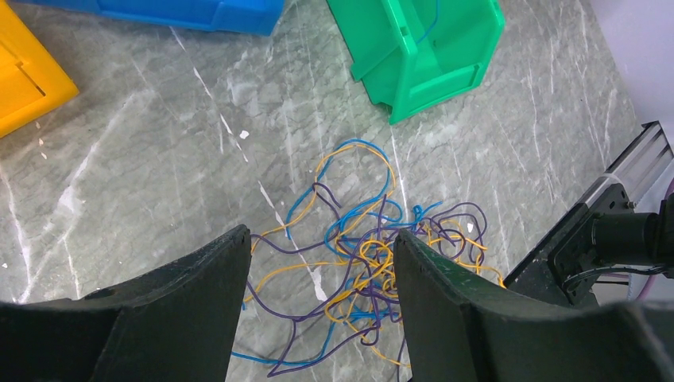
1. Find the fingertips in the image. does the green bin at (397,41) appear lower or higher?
higher
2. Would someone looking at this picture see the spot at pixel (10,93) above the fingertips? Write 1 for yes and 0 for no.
1
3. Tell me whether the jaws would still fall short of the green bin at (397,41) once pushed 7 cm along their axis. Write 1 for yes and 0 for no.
1
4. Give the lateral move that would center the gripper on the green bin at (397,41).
right: 4.9 cm
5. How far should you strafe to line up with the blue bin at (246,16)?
left: 5.7 cm
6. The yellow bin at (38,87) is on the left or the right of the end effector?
left
